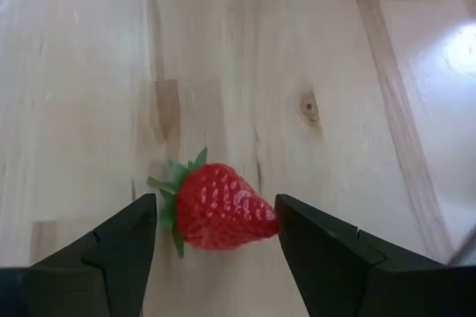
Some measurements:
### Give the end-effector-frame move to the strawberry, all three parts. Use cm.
0.2 cm left, 0.1 cm down and 0.5 cm back to reach the strawberry.

